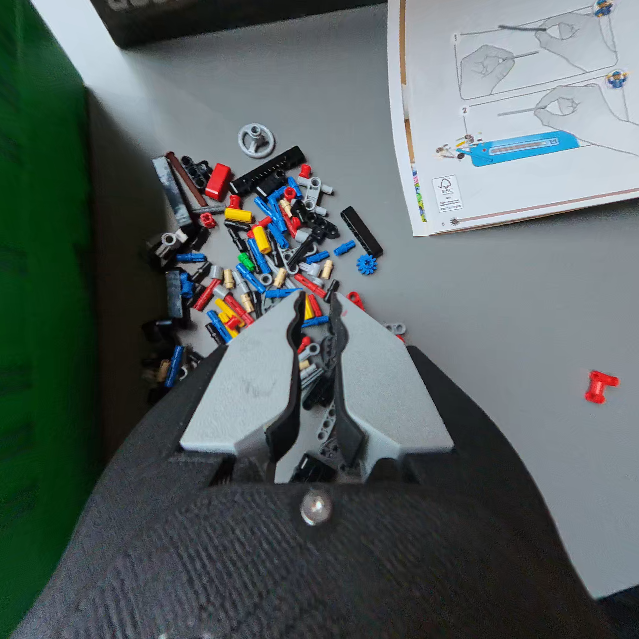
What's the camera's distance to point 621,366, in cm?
20.8 centimetres.
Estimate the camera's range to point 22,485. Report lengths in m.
0.102 metres.
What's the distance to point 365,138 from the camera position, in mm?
193 millimetres.
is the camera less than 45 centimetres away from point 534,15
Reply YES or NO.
YES.
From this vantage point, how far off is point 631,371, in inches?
8.2 inches.
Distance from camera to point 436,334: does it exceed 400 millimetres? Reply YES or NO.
NO.
